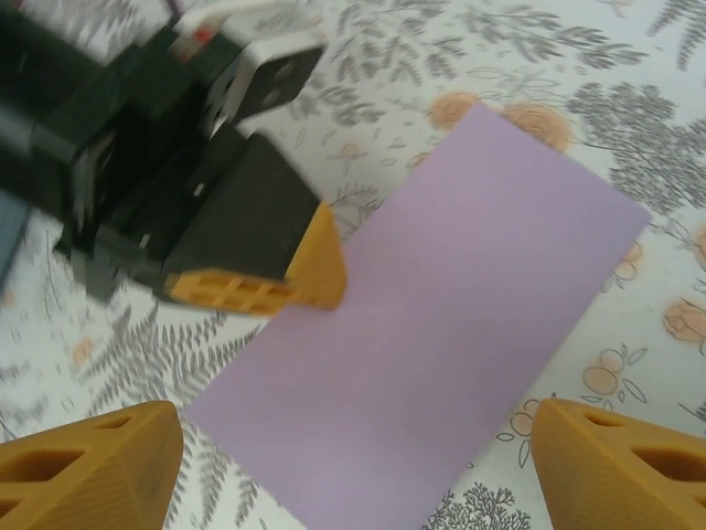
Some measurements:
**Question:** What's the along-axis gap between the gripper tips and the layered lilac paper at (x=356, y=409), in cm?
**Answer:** around 7.4cm

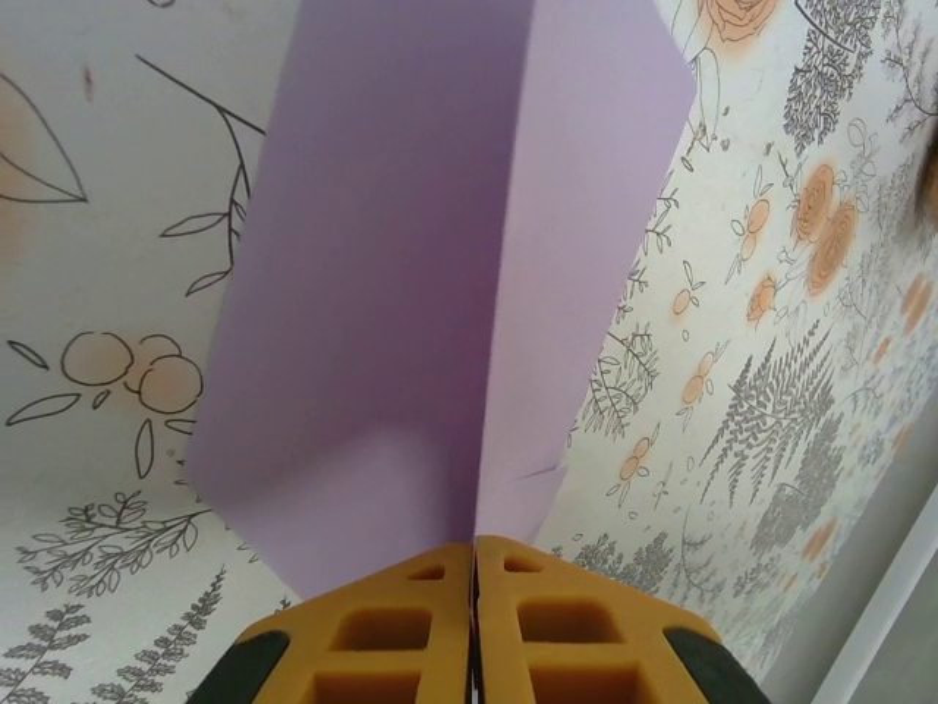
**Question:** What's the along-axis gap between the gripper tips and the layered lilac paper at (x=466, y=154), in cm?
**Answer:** around 3.6cm

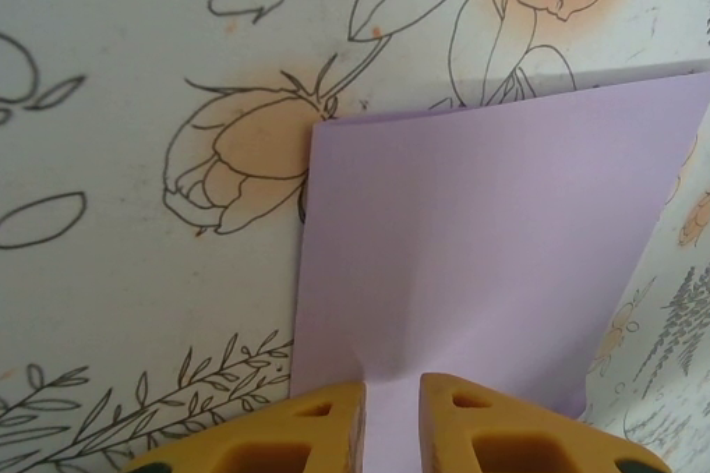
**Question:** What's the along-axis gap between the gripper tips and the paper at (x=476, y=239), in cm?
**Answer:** around 0.9cm

